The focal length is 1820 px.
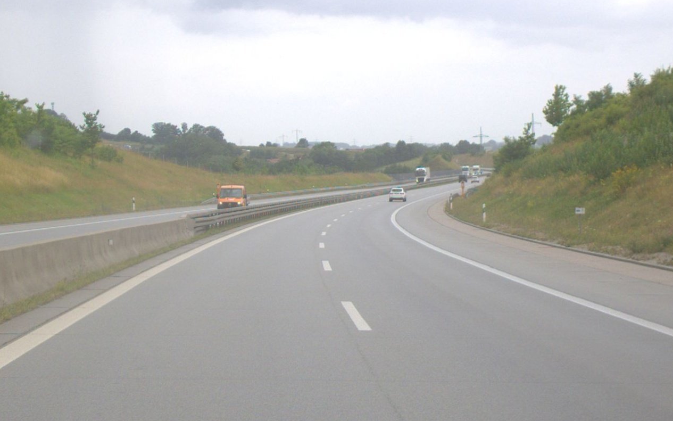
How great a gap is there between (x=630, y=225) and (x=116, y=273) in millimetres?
28854

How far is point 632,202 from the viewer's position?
69.5 m

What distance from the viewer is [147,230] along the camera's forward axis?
149ft

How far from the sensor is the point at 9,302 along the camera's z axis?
2326cm

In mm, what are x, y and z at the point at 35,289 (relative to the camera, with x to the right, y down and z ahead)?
(-4284, 1120, 25799)

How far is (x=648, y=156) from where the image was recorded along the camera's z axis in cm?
7964

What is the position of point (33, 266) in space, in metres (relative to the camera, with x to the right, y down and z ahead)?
(-4.45, 0.81, 26.64)

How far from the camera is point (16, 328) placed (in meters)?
20.9

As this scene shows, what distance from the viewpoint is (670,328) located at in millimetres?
22378

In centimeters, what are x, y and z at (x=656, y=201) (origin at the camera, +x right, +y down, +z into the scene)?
(1132, -29, 6485)

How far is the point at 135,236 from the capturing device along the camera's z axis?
140 ft

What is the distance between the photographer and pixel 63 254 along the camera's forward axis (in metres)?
30.1

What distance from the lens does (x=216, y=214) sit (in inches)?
2801
